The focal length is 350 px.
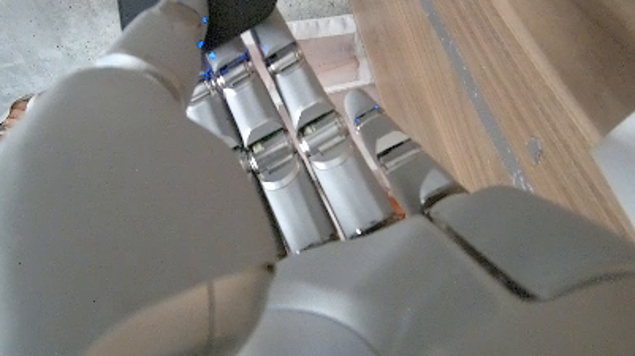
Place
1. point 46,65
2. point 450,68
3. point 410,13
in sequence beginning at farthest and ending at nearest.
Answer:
point 46,65 → point 410,13 → point 450,68

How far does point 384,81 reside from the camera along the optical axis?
2.055 ft

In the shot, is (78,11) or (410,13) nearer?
(410,13)

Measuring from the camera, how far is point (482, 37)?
32.1 cm

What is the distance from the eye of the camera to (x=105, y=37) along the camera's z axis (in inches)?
31.92

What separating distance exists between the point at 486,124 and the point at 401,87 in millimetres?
226

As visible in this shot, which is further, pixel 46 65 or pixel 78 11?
pixel 46 65

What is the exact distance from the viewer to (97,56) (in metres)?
0.849

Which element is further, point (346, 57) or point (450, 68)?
point (346, 57)

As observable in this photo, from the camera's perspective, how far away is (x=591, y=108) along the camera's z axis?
8.95 inches

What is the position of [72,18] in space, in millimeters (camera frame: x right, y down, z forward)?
(-590, -353, 755)

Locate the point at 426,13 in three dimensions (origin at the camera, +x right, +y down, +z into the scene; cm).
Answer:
(12.3, -17.6, 42.0)

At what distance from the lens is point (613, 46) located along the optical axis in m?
0.206

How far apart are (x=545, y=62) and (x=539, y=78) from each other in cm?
1.1

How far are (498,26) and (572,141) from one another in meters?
0.105

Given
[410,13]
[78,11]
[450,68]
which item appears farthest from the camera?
[78,11]

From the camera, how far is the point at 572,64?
235mm

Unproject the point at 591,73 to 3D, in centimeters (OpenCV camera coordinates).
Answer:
(15.4, -5.6, 22.3)

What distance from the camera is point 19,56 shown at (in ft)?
2.633

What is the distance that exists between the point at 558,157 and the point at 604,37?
0.248 ft

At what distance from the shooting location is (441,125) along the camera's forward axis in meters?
0.430

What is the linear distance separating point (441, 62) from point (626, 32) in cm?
21.2

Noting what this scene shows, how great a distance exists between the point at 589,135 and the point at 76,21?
0.969m
